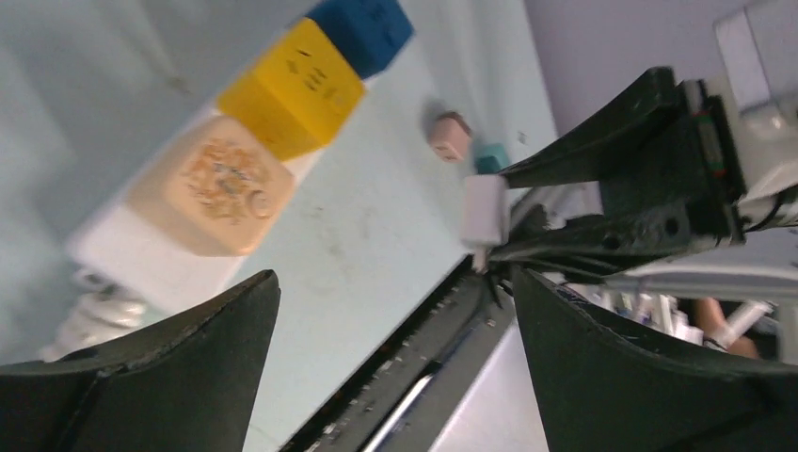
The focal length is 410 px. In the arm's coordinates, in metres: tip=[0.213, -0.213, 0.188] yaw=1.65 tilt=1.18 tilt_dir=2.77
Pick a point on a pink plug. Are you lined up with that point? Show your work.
Pink plug: pixel (450, 138)
Where the gripper would land, going straight down: (219, 272)
Error right in the image ≈ 0.252 m
Error up in the image ≈ 0.147 m
Image right, in the arm's axes = (cos(yaw), sin(yaw)) = (cos(1.65), sin(1.65)) = (-0.079, 0.997)
Image up, in the arm's axes = (-sin(yaw), cos(yaw)) = (-0.997, -0.079)
Move = error right × image right + error up × image up = 0.252 × (-0.079, 0.997) + 0.147 × (-0.997, -0.079) = (-0.166, 0.240) m
Goal = tip + move = (0.213, -0.213) + (-0.166, 0.240) = (0.047, 0.027) m
Distance to move = √((-0.166)² + 0.240²) = 0.292 m
Lined up (within 0.02 m)? 0.292 ≥ 0.02, so no
